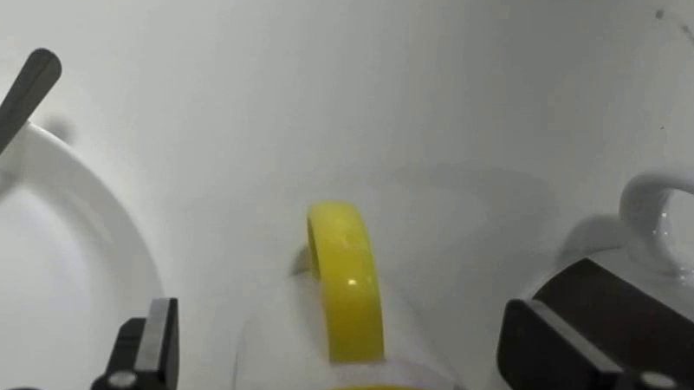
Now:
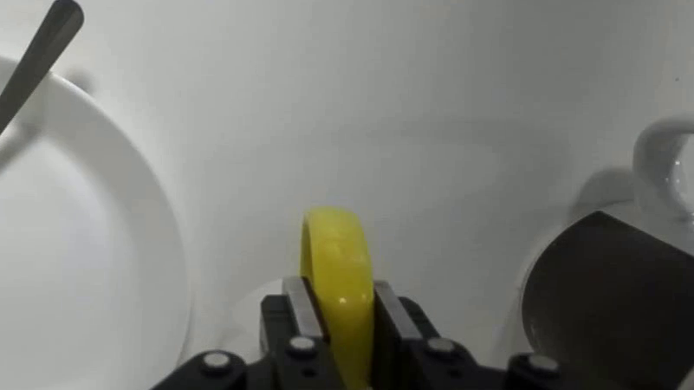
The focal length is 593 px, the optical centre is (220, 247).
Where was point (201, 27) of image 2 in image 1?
[182, 75]
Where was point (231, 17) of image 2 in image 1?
[212, 66]
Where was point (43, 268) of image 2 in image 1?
[23, 316]
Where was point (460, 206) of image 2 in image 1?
[446, 253]
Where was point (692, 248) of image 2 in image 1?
[680, 305]
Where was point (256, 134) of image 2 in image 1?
[238, 182]
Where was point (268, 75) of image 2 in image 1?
[250, 123]
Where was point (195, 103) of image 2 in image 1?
[176, 151]
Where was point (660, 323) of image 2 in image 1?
hidden
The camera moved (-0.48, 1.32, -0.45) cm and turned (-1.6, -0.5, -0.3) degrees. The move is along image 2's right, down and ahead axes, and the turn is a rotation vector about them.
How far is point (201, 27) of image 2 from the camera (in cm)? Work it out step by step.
In image 1: (182, 75)
Lens distortion: small
With the camera's turn undone = (182, 75) rotated by (1.6, 0.5, 0.3) degrees = (188, 57)
Disparity in y = 57 - 27 = 30 px
Pixels from centre = 57 - 247 = -190 px
Depth = (focal length * move down - pixels from centre * move ahead) / disparity = (593 * 1.32 - (-190) * (-0.45)) / 30 = (782.76 - 85.5) / 30 = 697.26 / 30 = 23.2 cm
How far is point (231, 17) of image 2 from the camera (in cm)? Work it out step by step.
In image 1: (212, 66)
Lens distortion: small
With the camera's turn undone = (212, 66) rotated by (1.6, 0.5, 0.3) degrees = (218, 48)
Disparity in y = 48 - 17 = 31 px
Pixels from centre = 48 - 247 = -199 px
Depth = (focal length * move down - pixels from centre * move ahead) / disparity = (593 * 1.32 - (-199) * (-0.45)) / 31 = (782.76 - 89.55) / 31 = 693.21 / 31 = 22.4 cm
